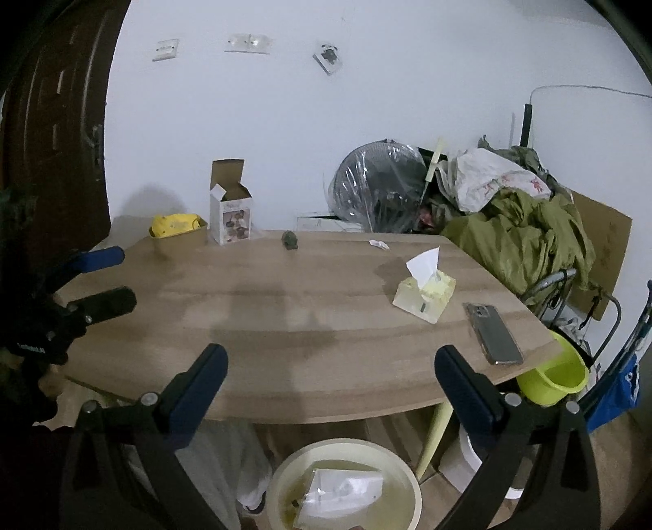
Compute the depth of the tissue pack at (424, 291) in camera coordinates.
(A) 16.3 inches
(B) 48.7 inches
(C) 23.5 inches
(D) 33.8 inches
(A) 16.3 inches
Compute the depth of the open carton at (230, 211) in camera coordinates.
(A) 23.1 inches
(B) 32.6 inches
(A) 23.1 inches
What's the depth of the phone at (492, 332) in this frame?
(A) 7.9 inches
(B) 15.0 inches
(B) 15.0 inches
Need to know the nearer one: the spot at pixel (210, 340) or the wrapped fan at (379, 187).
(A) the spot at pixel (210, 340)
(B) the wrapped fan at (379, 187)
(A) the spot at pixel (210, 340)
Which is further off, the yellow bag at (177, 228) or the wooden table at (285, 310)?
(A) the wooden table
(B) the yellow bag
(B) the yellow bag
Is the cream trash bin at (346, 485) at less than 20 inches from the camera?
(A) Yes
(B) No
(A) Yes
